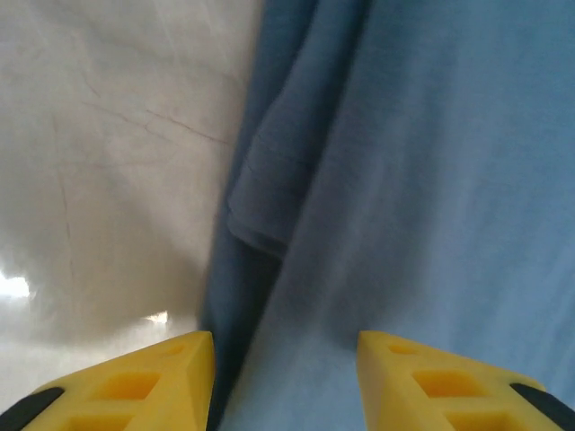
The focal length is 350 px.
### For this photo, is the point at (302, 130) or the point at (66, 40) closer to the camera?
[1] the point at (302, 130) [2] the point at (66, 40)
[2]

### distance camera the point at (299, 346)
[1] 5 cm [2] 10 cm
[2]

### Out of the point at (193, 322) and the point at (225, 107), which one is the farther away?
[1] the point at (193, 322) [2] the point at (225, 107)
[1]

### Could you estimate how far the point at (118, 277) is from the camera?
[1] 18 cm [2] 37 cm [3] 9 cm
[3]

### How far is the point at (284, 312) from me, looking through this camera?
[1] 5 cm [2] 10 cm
[2]

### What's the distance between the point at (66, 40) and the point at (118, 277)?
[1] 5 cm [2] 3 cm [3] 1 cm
[1]

